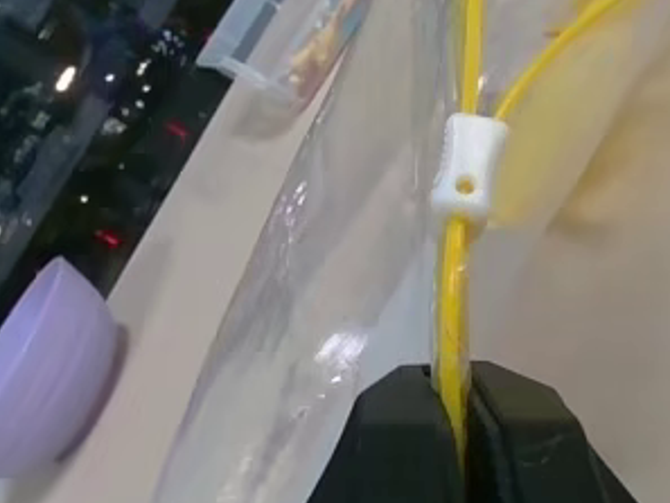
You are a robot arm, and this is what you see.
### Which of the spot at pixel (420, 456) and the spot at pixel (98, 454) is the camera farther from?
the spot at pixel (98, 454)

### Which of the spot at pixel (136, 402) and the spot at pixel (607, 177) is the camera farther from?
the spot at pixel (136, 402)

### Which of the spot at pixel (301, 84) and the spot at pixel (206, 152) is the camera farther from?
the spot at pixel (206, 152)

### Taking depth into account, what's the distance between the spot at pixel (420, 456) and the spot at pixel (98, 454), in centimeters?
40.8 centimetres

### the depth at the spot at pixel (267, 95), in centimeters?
55.4 centimetres

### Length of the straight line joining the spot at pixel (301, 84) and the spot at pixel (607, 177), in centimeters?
30.2 centimetres

